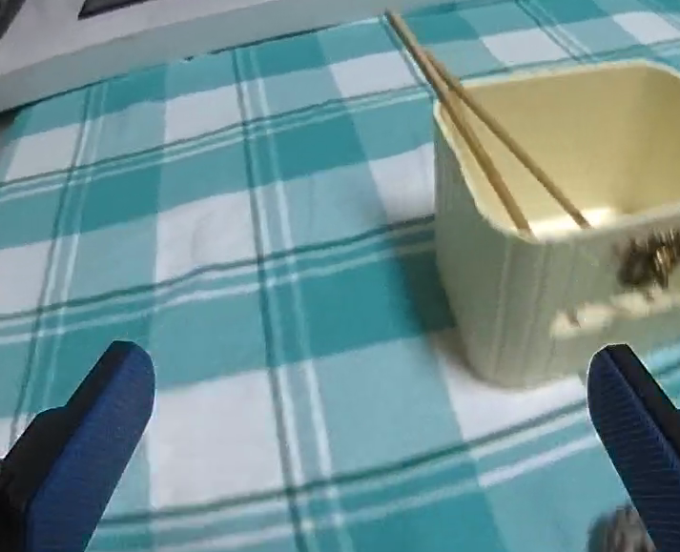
At which pixel can you see a can, and how far away, in mm?
I can't find the can in this picture.
Where along the depth axis is the teal-and-white checked cloth at (278,321), counting from the camera (mm)?
approximately 374mm
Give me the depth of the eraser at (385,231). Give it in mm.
I don't see an eraser.
